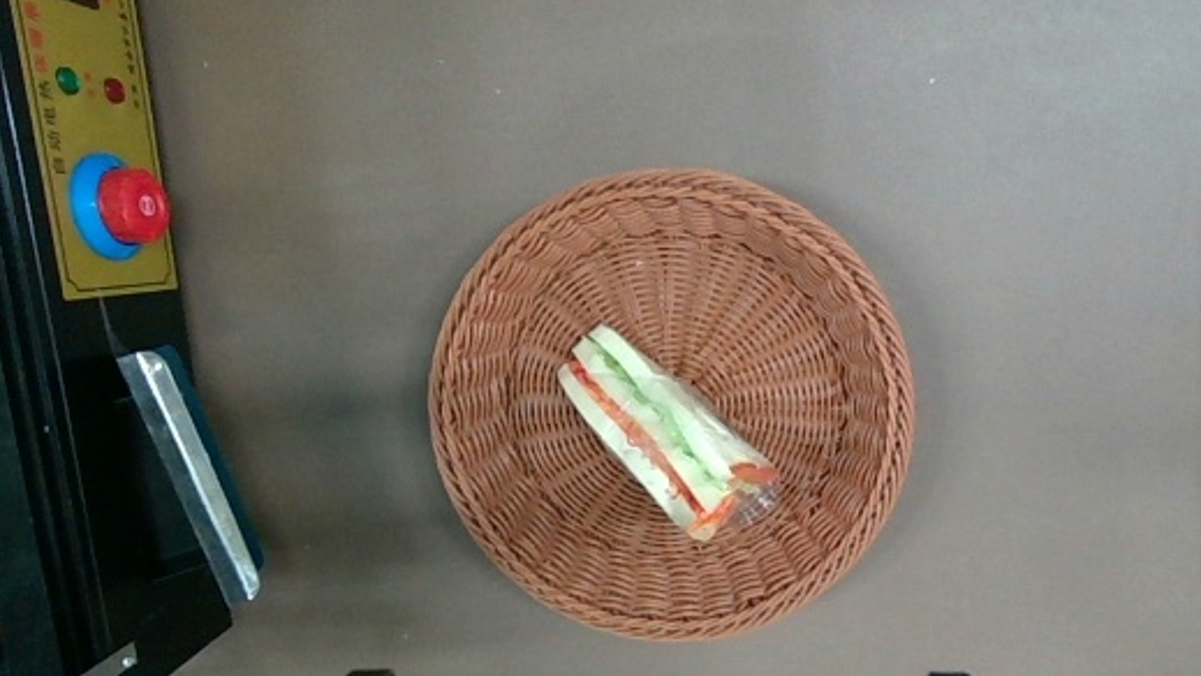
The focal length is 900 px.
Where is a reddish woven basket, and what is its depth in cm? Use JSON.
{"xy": [524, 318], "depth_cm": 57.2}
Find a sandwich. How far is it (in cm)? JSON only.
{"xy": [665, 434], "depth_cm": 50.3}
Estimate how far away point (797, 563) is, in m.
0.581
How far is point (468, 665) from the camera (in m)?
0.641
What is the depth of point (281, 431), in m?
0.604
